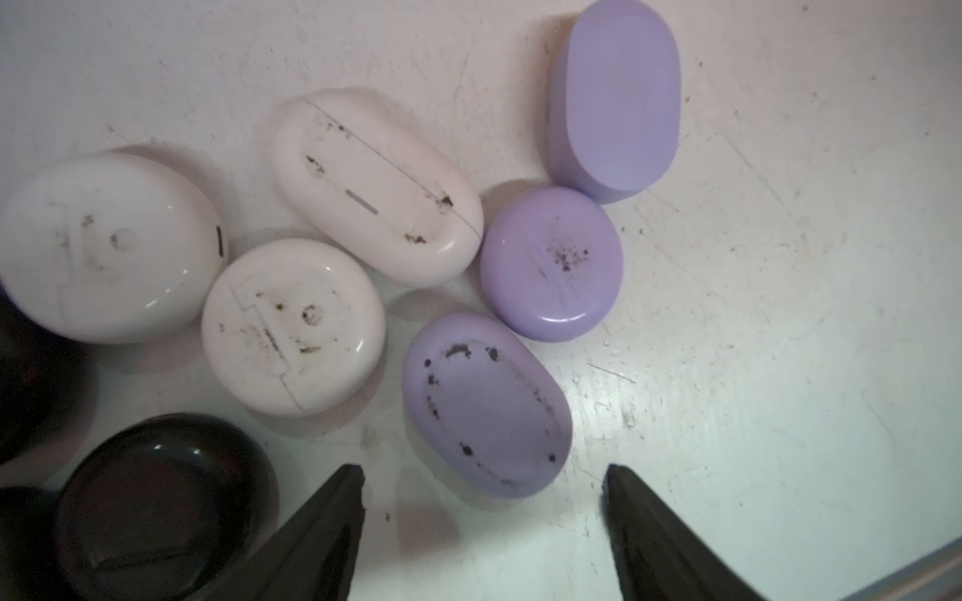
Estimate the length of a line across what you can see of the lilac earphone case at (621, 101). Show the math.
True size ≈ 4.5 cm
Endpoints: (549, 101), (680, 101)
Apparent size = 680 - 549 = 131 px
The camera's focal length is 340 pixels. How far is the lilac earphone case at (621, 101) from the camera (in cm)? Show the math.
Depth = focal length · true size / apparent size = 340 · 4.5 / 131 = 11.7 cm
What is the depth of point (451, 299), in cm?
12.0
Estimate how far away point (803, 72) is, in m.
0.146
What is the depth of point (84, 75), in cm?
10.2
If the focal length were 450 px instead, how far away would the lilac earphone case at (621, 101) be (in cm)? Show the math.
Depth = focal length · true size / apparent size = 450 · 4.5 / 131 = 15.5 cm
